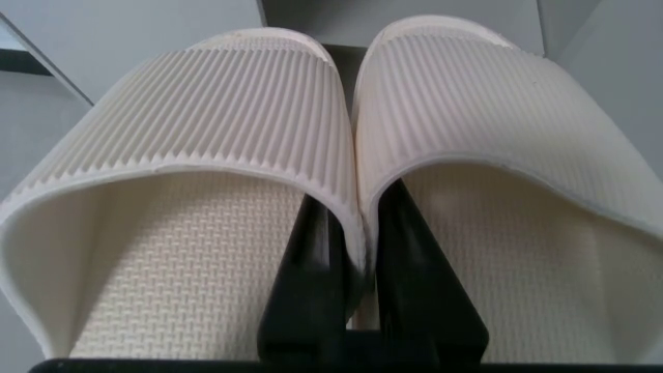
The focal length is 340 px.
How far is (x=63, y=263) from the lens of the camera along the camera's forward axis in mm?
111

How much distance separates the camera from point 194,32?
319mm

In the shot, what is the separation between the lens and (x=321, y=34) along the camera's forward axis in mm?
410

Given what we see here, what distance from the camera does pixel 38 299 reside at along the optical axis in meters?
0.102

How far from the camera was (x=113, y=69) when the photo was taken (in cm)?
38.1

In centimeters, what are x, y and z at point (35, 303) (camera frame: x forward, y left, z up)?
(10.1, 8.9, -3.6)

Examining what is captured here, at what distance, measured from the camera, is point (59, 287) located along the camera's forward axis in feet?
0.359

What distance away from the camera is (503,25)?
0.382m

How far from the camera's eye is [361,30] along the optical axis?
0.402m

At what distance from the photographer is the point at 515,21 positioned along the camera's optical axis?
1.256ft

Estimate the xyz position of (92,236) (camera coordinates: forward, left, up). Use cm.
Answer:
(12.0, 8.5, -1.9)
